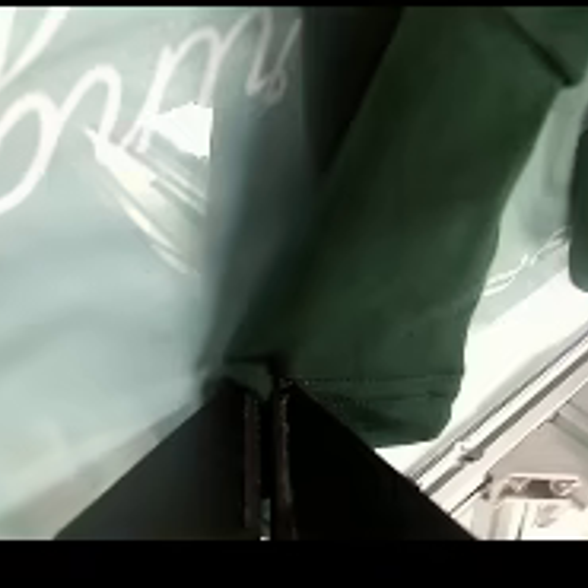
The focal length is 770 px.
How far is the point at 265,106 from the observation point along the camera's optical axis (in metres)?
0.137

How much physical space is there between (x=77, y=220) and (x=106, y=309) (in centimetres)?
2.1

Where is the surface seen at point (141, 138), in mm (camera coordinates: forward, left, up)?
(124, 25, 25)

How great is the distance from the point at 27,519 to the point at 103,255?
6.3 cm

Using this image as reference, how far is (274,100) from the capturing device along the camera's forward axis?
0.450 feet

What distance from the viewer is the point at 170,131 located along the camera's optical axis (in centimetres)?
12.7

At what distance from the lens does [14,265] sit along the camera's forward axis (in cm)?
12.1

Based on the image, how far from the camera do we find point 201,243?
14.5cm

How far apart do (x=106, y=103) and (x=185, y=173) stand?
0.84 inches

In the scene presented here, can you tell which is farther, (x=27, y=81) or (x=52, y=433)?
(x=52, y=433)

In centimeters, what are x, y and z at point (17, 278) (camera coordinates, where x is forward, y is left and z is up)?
(12.3, 4.5, 0.3)

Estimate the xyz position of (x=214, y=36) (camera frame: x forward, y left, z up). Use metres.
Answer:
(0.122, 0.013, 0.041)

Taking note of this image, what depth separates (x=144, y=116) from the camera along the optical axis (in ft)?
0.400

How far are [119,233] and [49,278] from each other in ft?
0.046

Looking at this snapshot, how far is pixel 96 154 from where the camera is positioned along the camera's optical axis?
0.120m

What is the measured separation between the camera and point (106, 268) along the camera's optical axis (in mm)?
134

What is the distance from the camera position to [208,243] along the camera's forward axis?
0.479ft
